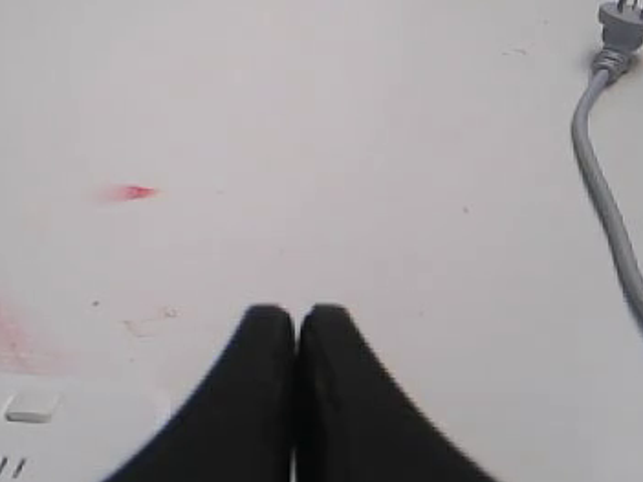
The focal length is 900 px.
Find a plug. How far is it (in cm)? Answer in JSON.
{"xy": [629, 22], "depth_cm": 50.7}
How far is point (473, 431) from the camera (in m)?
0.319
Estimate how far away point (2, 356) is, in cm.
37.5
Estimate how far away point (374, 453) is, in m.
0.079
